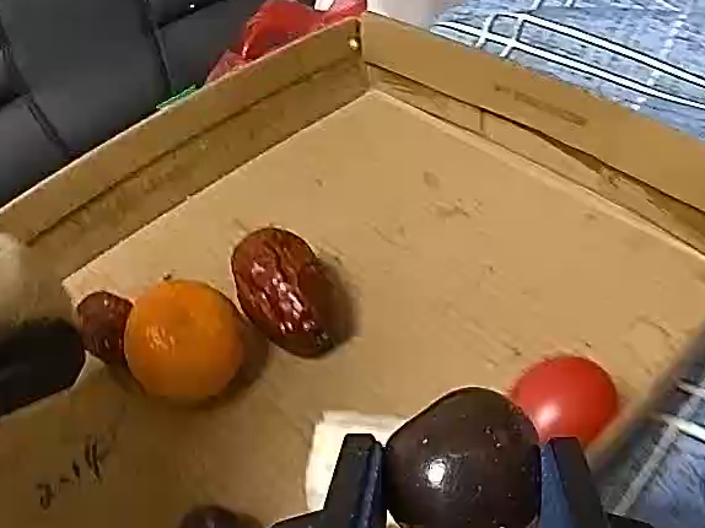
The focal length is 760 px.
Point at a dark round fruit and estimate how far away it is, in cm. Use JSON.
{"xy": [464, 485], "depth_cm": 11.0}
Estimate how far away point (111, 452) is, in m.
0.202
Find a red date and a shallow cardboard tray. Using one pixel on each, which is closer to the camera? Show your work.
Red date: pixel (286, 292), depth: about 21.5 cm
Shallow cardboard tray: pixel (587, 139), depth: about 25.7 cm
Depths: 21.5 < 25.7
Closer: red date
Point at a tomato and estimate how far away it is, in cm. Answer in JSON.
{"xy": [569, 397], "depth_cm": 17.7}
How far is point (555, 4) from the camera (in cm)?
36.3
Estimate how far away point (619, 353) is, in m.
0.218
